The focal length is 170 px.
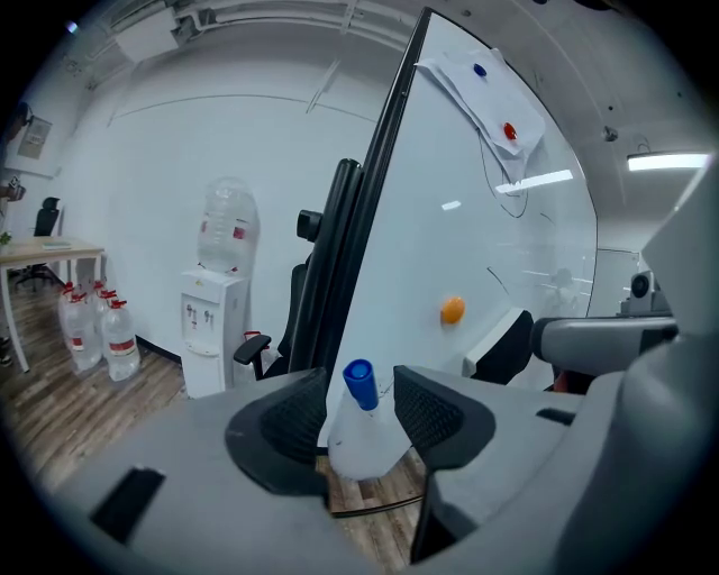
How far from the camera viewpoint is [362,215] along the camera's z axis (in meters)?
0.132

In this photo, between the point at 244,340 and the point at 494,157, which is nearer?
the point at 494,157

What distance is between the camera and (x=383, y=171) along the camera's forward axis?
13.0cm

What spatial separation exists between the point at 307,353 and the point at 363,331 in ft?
0.173

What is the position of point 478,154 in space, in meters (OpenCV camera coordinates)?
(0.142, -0.160, 0.150)

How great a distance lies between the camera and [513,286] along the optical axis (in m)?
0.197

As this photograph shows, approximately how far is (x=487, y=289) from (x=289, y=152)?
1.279m

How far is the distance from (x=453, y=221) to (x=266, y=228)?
105.3 centimetres

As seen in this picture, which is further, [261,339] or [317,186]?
[317,186]

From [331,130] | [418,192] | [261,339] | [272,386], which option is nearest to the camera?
[272,386]

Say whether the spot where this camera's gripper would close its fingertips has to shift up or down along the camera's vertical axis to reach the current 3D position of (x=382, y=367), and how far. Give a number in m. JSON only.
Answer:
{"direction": "down", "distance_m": 0.030}

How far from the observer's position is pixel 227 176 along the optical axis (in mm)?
643

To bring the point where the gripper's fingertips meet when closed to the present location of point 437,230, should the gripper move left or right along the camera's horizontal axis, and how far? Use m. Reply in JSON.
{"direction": "right", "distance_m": 0.067}

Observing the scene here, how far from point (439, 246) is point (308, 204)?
1.009 meters

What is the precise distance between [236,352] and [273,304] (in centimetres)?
45.7

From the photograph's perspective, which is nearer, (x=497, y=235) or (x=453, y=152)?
(x=453, y=152)

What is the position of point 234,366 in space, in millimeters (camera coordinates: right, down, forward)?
(-750, 476, 813)

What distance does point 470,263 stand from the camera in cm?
16.8

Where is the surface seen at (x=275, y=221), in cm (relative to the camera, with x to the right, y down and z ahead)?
(-51.5, -39.3, 92.8)

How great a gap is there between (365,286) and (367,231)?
4.7cm

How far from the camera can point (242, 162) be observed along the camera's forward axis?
2.681 ft

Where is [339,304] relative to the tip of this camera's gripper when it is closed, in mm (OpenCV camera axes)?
(-26, -38, 31)

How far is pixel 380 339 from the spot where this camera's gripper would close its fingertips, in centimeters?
4.9

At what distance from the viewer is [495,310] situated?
19.3 cm

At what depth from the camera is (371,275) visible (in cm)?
14.5

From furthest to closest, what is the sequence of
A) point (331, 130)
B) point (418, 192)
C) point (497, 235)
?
point (331, 130) > point (497, 235) > point (418, 192)

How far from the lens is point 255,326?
0.976 meters
